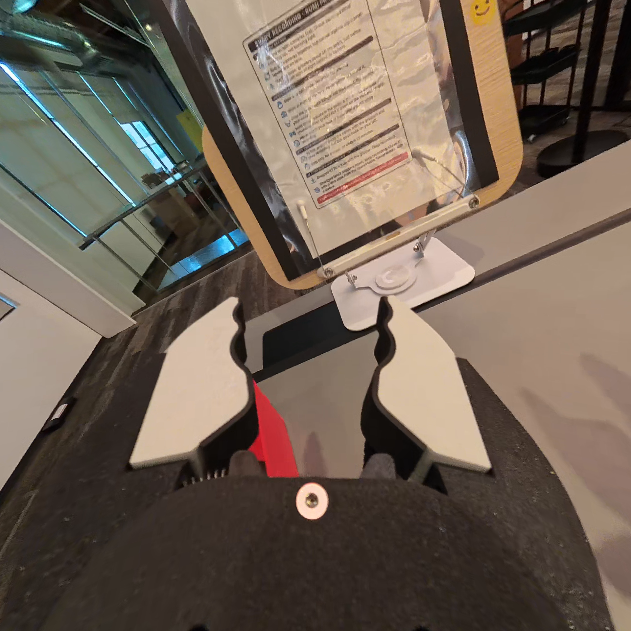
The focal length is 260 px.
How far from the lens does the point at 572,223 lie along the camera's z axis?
40.6 centimetres

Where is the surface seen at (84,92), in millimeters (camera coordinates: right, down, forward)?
(-4058, -3920, 4647)

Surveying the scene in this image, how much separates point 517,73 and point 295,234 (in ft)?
8.207

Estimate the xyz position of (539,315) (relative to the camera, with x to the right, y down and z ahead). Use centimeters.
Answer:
(28.2, 0.1, 33.3)

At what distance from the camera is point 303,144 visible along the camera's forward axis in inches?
12.13

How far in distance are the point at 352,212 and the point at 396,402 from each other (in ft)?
0.996

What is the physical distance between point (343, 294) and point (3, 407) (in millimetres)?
2912

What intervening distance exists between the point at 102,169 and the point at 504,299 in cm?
587.7

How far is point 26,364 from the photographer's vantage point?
2.231m

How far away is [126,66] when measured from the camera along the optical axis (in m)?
4.899

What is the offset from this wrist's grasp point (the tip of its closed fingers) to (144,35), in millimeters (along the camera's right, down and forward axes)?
(-2889, -4705, 4320)

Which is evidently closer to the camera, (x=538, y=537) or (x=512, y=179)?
(x=538, y=537)

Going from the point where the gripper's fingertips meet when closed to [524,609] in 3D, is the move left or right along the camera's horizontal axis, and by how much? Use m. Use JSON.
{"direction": "right", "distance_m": 0.031}

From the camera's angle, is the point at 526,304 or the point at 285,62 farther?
the point at 526,304

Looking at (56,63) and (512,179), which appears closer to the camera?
(512,179)

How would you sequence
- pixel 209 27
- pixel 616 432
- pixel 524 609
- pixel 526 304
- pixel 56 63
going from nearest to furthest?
pixel 524 609 → pixel 616 432 → pixel 209 27 → pixel 526 304 → pixel 56 63

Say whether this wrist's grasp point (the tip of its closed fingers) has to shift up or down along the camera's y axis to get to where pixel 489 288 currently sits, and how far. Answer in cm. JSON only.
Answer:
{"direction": "up", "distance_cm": 3.2}

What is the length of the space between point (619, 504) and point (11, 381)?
327.0 cm

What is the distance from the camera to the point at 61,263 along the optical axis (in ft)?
8.616

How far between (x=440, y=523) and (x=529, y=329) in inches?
14.60

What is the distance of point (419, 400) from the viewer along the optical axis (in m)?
0.074

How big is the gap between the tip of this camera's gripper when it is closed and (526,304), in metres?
0.348

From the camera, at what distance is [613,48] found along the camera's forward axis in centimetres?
235.8

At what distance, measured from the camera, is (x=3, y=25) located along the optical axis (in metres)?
2.722

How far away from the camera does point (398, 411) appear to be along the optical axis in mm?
71

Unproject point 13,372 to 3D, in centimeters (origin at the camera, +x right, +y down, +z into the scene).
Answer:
(-243.3, 46.3, 213.6)

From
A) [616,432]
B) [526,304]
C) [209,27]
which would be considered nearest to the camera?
[616,432]
